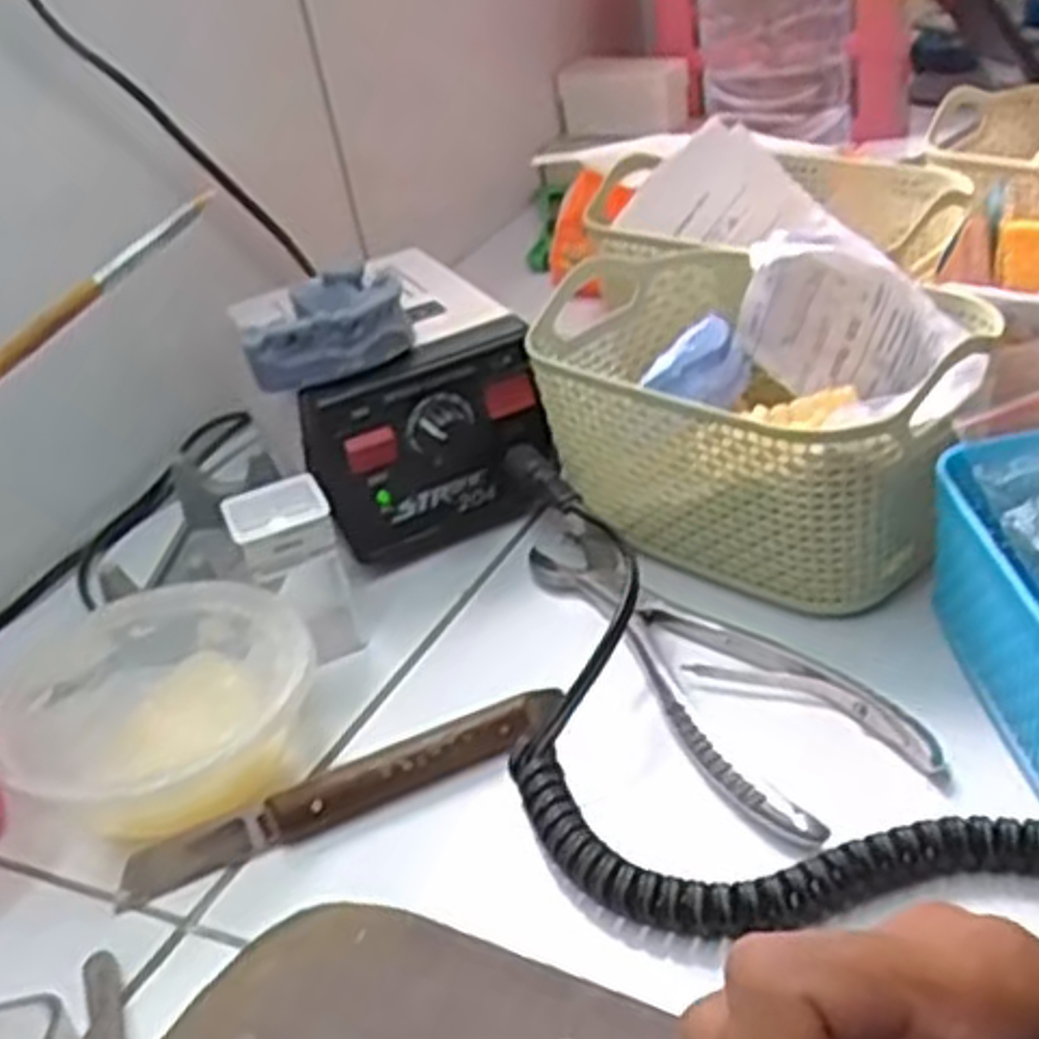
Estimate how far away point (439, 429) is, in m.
0.499
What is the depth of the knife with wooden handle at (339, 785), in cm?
40.7
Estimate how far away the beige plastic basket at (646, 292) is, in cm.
48.9
